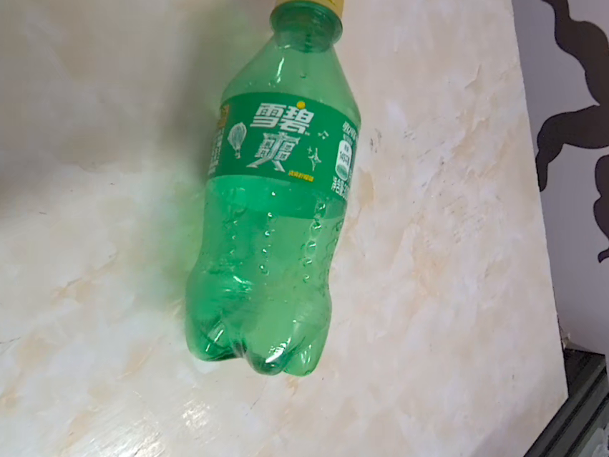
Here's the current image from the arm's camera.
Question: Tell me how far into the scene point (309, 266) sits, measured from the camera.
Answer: 18.8 centimeters

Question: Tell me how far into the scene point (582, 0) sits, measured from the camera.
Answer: 44.1 centimeters

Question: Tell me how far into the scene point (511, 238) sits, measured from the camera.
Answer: 40.4 centimeters

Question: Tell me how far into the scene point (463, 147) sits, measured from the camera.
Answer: 36.1 centimeters

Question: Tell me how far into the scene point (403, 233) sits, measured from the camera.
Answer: 31.7 centimeters

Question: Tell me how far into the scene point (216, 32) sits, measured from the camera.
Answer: 23.1 centimeters

